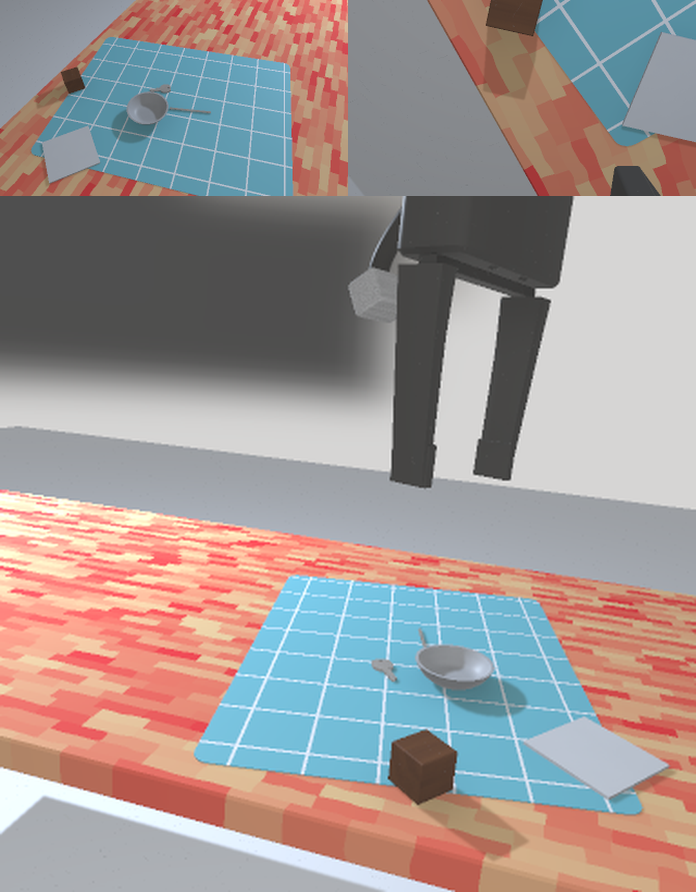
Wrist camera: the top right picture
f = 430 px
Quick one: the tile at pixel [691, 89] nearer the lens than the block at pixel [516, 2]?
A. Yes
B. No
B

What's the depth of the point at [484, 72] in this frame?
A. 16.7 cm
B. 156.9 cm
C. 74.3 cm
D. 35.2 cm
D

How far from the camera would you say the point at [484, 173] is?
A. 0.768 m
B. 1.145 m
B

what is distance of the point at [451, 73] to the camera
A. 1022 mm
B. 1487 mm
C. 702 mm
A

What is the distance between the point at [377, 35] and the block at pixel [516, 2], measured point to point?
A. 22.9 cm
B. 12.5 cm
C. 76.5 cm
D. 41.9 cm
C

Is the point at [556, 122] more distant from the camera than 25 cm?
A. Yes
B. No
A

